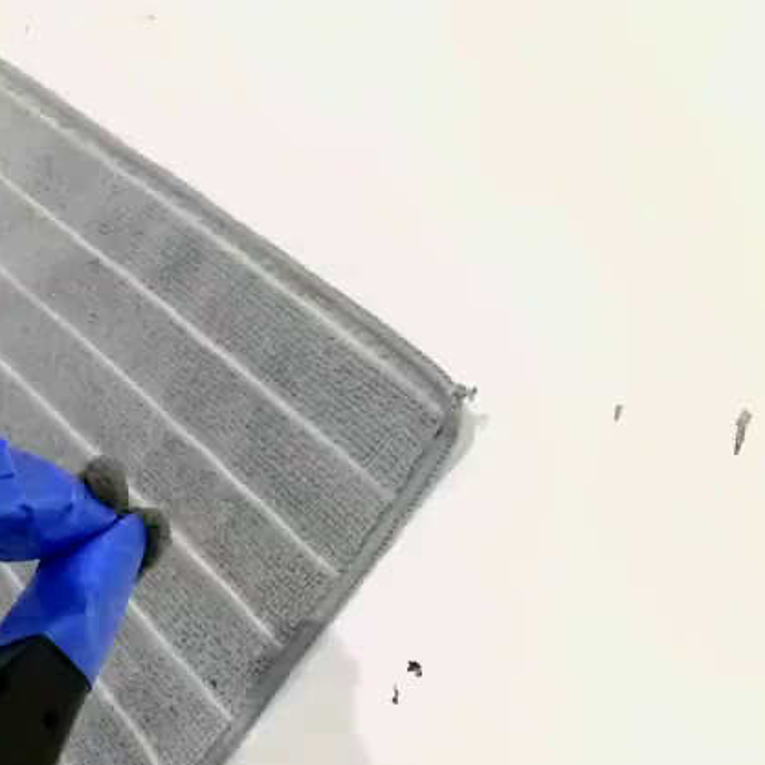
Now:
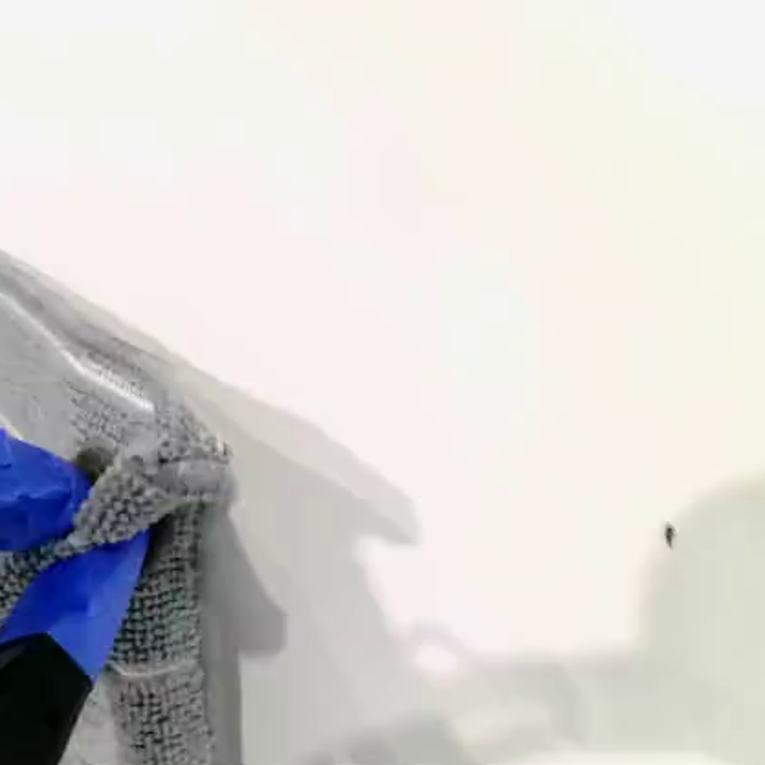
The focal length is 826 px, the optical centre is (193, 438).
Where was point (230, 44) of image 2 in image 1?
[432, 53]
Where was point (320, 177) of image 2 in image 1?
[465, 161]
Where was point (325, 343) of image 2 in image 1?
[425, 283]
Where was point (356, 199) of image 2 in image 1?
[487, 183]
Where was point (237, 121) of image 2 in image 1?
[417, 108]
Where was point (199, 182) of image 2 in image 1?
[371, 144]
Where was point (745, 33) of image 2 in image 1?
out of view
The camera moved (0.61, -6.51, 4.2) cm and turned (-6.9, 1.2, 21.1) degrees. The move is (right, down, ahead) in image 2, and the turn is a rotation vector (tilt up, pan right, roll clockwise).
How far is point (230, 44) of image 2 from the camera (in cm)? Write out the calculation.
In image 1: (432, 53)
Lens distortion: small
Without the rotation = (432, 53) rotated by (6.9, -1.2, -21.1) degrees = (247, -135)
Disparity in y = -135 − 44 = -179 px
Pixels from centre = -135 − 438 = -573 px
Depth = (focal length × move down − pixels from centre × move ahead) / disparity = (826 × (-6.51) − (-573) × 4.2) / (-179) = (-5377.26 − (-2406.6)) / (-179) = -2970.66 / (-179) = 16.6 cm
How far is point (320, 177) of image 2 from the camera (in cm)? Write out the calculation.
In image 1: (465, 161)
Lens distortion: small
Without the rotation = (465, 161) rotated by (6.9, -1.2, -21.1) degrees = (319, -33)
Disparity in y = -33 − 177 = -210 px
Pixels from centre = -33 − 438 = -471 px
Depth = (focal length × move down − pixels from centre × move ahead) / disparity = (826 × (-6.51) − (-471) × 4.2) / (-210) = (-5377.26 − (-1978.2)) / (-210) = -3399.06 / (-210) = 16.2 cm
